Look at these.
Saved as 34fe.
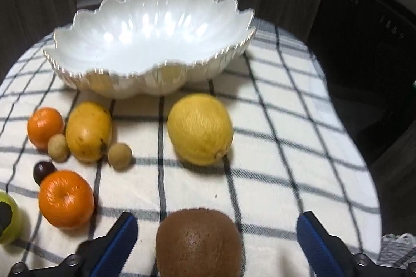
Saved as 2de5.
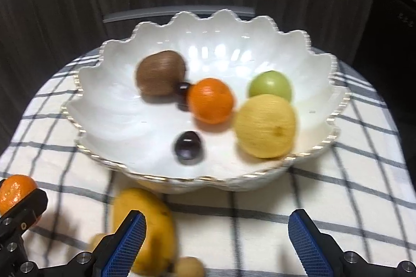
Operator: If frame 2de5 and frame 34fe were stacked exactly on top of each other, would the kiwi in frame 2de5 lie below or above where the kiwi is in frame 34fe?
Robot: Above.
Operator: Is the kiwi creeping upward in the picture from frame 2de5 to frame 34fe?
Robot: No.
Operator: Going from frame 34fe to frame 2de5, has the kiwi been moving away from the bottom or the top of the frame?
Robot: The bottom.
